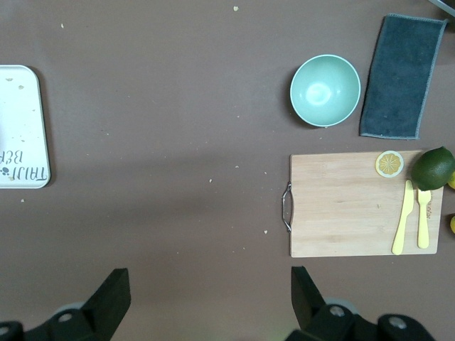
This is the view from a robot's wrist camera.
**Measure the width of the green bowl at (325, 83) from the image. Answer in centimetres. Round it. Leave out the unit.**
13

